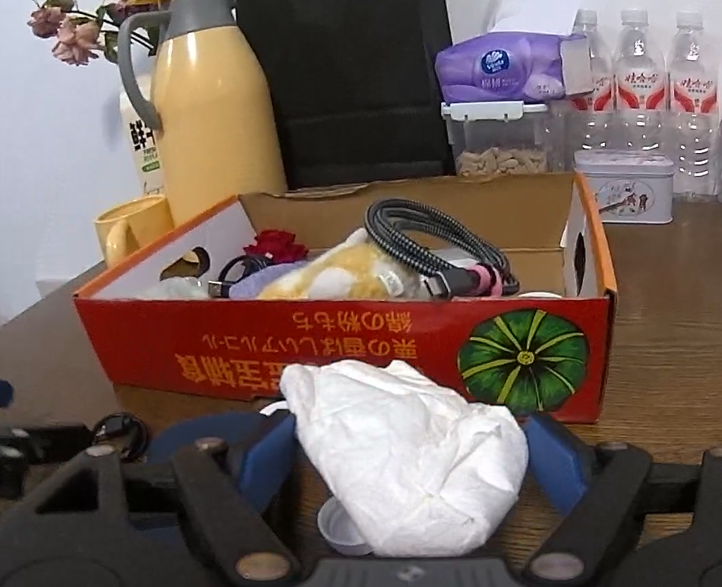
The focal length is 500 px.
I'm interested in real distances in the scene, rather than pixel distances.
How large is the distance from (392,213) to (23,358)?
0.390 m

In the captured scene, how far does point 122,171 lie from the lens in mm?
908

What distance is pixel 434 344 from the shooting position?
22.2 cm

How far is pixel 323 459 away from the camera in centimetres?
12.5

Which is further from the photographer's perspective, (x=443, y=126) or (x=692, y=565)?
(x=443, y=126)

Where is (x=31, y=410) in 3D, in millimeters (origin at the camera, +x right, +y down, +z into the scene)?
(-256, 87, 318)

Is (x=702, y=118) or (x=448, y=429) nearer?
(x=448, y=429)

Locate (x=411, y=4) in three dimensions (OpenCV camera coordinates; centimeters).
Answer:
(4.6, -30.3, 46.1)

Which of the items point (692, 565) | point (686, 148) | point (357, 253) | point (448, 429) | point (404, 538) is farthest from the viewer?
point (686, 148)

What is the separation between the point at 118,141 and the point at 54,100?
0.843 ft

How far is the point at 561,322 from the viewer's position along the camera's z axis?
198 millimetres

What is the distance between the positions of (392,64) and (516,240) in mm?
244

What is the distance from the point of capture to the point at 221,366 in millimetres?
279

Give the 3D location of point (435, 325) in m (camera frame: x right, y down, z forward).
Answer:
(0.032, 0.014, 0.218)

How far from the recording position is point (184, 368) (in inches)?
11.54

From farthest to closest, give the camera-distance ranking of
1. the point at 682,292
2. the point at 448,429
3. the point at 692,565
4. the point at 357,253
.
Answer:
the point at 682,292 > the point at 357,253 > the point at 448,429 > the point at 692,565

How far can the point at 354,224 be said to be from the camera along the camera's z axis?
465 mm

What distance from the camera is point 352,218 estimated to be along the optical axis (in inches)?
18.20

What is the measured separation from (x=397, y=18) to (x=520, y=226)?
0.264 m

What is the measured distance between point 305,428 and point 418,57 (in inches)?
18.09

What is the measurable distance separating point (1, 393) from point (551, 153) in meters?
0.522

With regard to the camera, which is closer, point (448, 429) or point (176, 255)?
point (448, 429)

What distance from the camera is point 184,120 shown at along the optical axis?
0.471 m
